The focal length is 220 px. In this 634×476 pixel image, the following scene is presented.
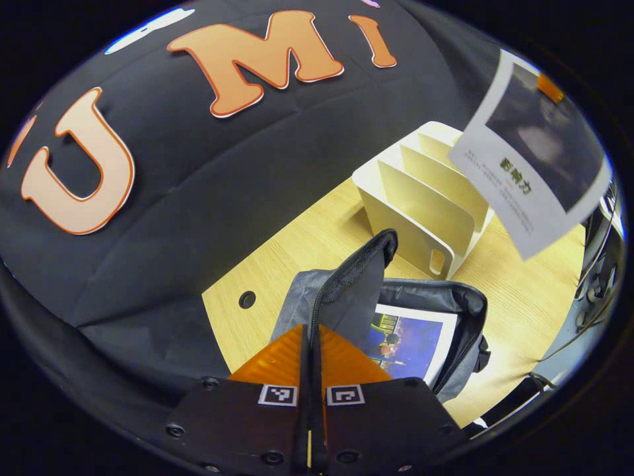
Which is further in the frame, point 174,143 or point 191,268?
point 191,268

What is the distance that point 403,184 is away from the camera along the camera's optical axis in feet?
1.289

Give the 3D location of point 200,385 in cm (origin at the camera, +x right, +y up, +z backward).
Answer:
(-4.7, -6.8, -5.6)

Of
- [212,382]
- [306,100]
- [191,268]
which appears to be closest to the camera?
[212,382]

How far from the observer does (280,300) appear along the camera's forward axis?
1.657 feet

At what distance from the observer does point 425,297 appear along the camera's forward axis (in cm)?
32.7

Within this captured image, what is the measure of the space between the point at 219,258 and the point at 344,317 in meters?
0.508

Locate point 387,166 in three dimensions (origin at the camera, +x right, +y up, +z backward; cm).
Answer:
(14.4, 16.6, -39.1)

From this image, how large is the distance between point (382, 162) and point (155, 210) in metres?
0.506

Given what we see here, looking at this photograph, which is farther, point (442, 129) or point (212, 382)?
point (442, 129)

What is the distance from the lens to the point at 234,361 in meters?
0.421

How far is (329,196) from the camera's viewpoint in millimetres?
670

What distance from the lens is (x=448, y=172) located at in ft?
1.182

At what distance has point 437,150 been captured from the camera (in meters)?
0.415

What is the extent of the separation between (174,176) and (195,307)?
0.521m

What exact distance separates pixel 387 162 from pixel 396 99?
0.325 m

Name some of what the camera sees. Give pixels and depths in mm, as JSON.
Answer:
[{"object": "schoolbag", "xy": [457, 301], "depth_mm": 297}]

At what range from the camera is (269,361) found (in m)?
0.090
